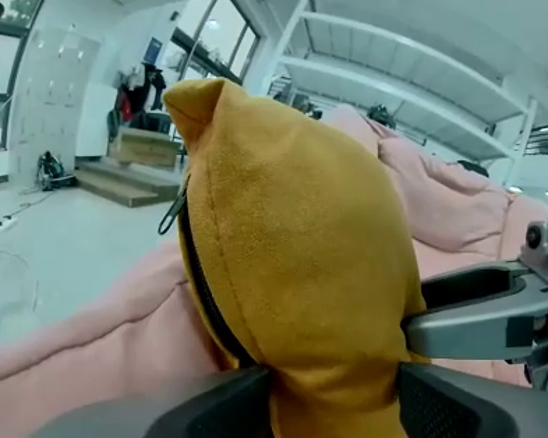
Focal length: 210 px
1. Tell me if point (x=412, y=321) is farther away than point (x=442, y=117).
No
2. Point (x=388, y=69) closer than point (x=476, y=94)?
No
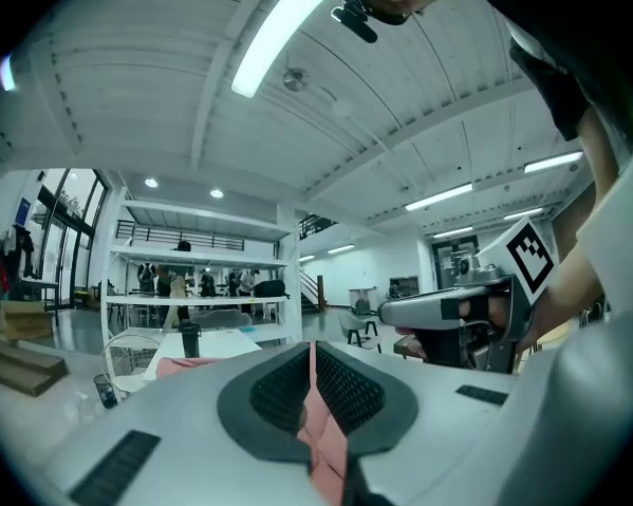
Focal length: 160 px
3. Tell me if point (x=357, y=217) is farther away than point (x=313, y=187).
Yes
4. Point (x=455, y=217) closer than point (x=234, y=226)?
No
